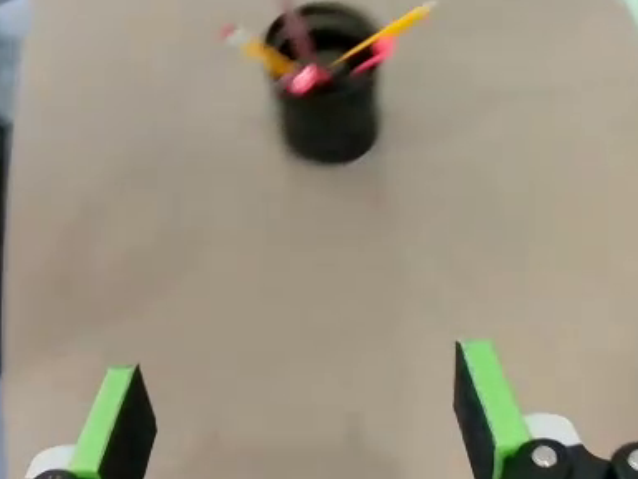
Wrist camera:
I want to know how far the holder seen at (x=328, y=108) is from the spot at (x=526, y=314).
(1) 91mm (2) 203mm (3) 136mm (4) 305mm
2
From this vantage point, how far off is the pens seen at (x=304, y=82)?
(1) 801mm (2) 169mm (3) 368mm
3
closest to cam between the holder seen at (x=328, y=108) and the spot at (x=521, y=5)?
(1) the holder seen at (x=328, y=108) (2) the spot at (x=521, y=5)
1
